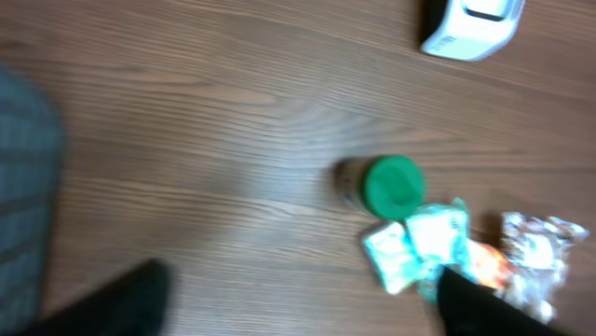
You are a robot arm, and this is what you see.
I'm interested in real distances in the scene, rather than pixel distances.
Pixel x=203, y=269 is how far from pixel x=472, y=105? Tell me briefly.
About 417 millimeters apart.
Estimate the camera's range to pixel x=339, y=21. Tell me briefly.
Roughly 379 millimeters from the viewpoint.
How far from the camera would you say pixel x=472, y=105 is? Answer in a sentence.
The camera is 425 millimeters from pixel x=472, y=105.
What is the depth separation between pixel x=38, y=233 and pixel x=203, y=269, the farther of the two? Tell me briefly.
68 millimeters, approximately.
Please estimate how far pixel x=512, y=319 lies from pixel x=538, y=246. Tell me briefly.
About 435 millimeters.
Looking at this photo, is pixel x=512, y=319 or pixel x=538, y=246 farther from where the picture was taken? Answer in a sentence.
Pixel x=538, y=246 is farther.
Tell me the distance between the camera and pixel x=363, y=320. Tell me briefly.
387 millimeters.
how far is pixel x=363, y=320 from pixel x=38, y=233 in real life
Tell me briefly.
Around 366 millimeters, point to point.
